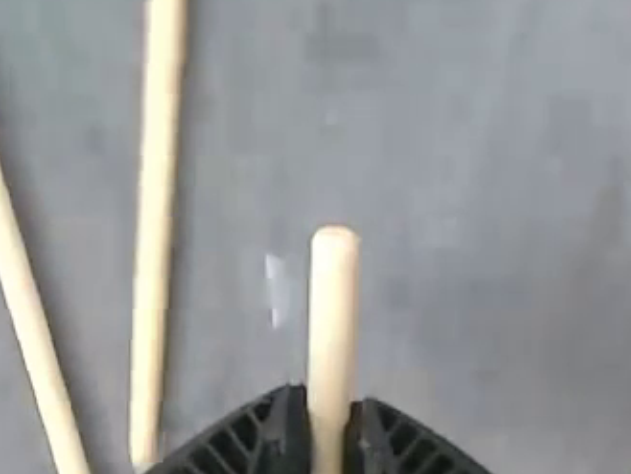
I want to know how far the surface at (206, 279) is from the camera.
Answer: 167 mm
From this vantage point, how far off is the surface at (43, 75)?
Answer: 160 mm
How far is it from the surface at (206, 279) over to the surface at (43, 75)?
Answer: 46 mm
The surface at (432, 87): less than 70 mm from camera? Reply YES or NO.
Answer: NO
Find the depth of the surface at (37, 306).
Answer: 168 mm
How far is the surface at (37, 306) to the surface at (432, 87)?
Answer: 84 mm
